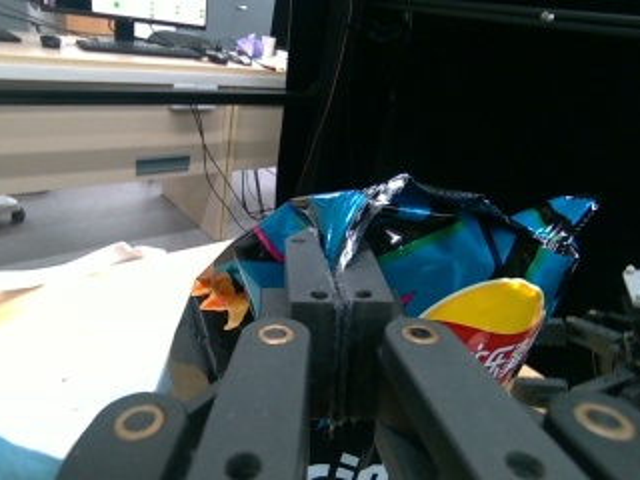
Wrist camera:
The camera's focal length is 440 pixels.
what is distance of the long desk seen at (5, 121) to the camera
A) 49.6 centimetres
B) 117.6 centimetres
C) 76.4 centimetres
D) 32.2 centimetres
B)
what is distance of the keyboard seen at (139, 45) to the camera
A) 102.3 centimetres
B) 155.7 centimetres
B)
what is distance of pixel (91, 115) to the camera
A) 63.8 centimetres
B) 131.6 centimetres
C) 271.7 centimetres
B)
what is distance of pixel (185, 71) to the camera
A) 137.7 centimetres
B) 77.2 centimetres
A)
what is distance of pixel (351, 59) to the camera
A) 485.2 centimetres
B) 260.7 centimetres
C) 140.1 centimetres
C)
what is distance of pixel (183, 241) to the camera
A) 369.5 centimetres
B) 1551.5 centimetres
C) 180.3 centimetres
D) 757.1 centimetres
C)
